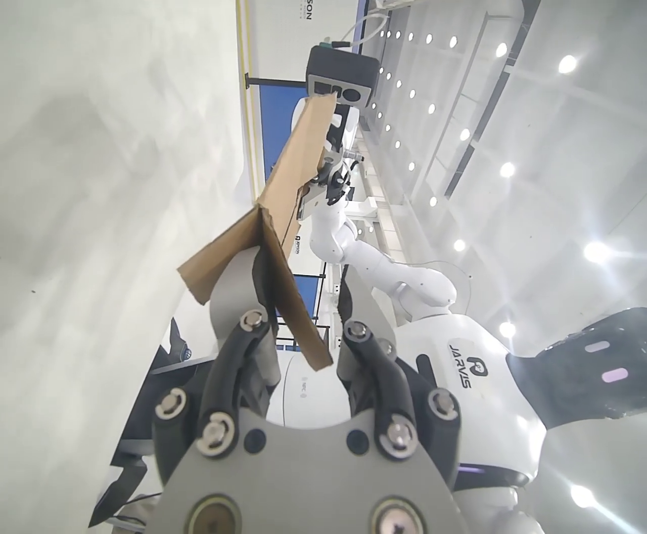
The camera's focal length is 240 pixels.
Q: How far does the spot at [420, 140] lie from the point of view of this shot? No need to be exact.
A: 5.4 metres
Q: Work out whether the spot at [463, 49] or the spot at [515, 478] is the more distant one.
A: the spot at [463, 49]
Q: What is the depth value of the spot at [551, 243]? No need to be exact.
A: 3.1 metres
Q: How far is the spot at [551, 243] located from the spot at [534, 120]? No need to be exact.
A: 1.8 metres
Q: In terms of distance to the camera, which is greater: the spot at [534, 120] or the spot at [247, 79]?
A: the spot at [534, 120]
